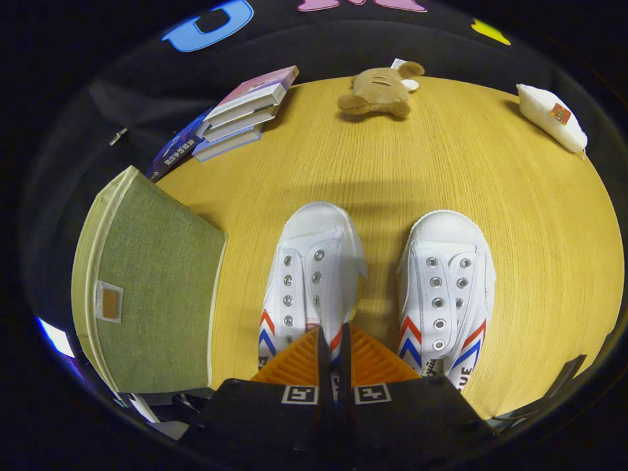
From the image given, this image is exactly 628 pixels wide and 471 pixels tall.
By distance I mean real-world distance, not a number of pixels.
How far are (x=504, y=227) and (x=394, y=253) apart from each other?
0.136 m

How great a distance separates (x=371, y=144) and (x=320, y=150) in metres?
0.079

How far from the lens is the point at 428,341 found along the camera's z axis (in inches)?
4.53

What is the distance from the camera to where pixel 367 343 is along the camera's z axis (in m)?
0.111

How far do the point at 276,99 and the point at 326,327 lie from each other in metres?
0.388

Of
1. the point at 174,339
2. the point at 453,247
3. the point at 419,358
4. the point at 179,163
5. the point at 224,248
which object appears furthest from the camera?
the point at 179,163

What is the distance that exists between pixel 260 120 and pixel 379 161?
0.252 m

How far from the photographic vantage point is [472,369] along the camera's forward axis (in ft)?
0.309

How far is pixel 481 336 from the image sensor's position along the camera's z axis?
0.337 ft

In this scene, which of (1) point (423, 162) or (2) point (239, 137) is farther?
(2) point (239, 137)

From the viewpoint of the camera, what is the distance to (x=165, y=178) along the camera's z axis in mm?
479

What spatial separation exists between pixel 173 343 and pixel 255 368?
0.106 meters

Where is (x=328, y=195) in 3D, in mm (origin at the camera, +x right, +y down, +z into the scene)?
(17, -59, 268)

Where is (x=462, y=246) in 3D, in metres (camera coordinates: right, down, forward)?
(0.118, 0.009, 0.142)

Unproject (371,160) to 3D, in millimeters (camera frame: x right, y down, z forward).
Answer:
(75, -118, 269)

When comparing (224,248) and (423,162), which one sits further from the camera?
(224,248)

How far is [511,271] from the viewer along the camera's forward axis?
0.481ft

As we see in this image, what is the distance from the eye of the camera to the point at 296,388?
0.214ft

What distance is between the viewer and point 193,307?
0.226 m

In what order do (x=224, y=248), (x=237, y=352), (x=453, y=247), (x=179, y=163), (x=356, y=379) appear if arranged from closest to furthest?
(x=356, y=379), (x=453, y=247), (x=237, y=352), (x=224, y=248), (x=179, y=163)

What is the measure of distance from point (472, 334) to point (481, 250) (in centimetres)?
7.7

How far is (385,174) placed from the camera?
25.0cm

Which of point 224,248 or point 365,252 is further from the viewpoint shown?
point 224,248
